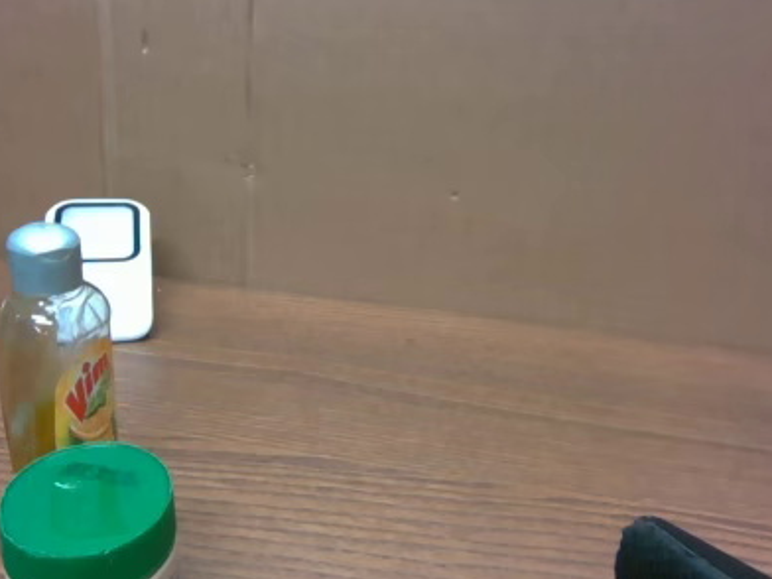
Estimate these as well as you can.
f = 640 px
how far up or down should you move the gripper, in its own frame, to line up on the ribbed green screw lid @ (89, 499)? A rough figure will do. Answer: The up/down move of the end effector in its own frame that lines it up with the ribbed green screw lid @ (89, 499) is 10 cm down.
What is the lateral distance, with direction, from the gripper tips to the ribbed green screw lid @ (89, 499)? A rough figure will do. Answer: For the ribbed green screw lid @ (89, 499): 9 cm left.
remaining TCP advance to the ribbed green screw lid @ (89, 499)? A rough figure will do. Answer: 12 cm along the approach axis.
